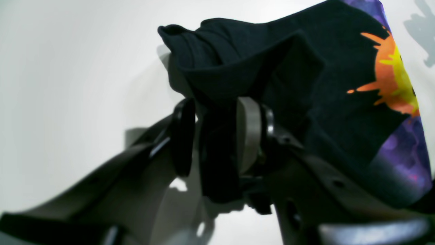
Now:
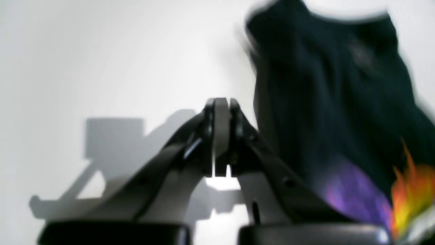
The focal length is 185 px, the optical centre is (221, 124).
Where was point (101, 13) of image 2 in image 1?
[85, 29]
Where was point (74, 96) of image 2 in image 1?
[82, 102]
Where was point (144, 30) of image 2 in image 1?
[122, 33]
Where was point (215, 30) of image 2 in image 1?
[184, 15]
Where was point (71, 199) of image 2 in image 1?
hidden
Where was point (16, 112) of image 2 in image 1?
[44, 124]
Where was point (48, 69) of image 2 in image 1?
[57, 86]
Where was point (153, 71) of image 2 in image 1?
[138, 66]
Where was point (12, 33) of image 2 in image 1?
[23, 65]
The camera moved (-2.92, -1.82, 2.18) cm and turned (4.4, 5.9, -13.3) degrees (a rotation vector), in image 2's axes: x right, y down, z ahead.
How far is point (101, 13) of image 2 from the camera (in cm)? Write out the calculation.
Same point in image 1: (85, 29)
Lens distortion: small
Corrected for the turn = (85, 29) rotated by (-4.4, -5.9, 13.3) degrees = (86, 8)
Shift in x = 86 - 101 = -15 px
Pixels from centre = 86 - 221 = -135 px
Depth = (focal length * move right - pixels from centre * move ahead) / shift = (185 * (-2.92) - (-135) * 2.18) / (-15) = (-540.2 - (-294.3)) / (-15) = -245.9 / (-15) = 16.4 cm
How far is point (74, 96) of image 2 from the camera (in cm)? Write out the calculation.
Same point in image 1: (82, 102)
Lens distortion: small
Corrected for the turn = (82, 102) rotated by (-4.4, -5.9, 13.3) degrees = (60, 79)
Shift in y = 79 - 96 = -17 px
Pixels from centre = 79 - 124 = -45 px
Depth = (focal length * move down - pixels from centre * move ahead) / shift = (185 * (-1.82) - (-45) * 2.18) / (-17) = (-336.7 - (-98.1)) / (-17) = -238.6 / (-17) = 14.0 cm
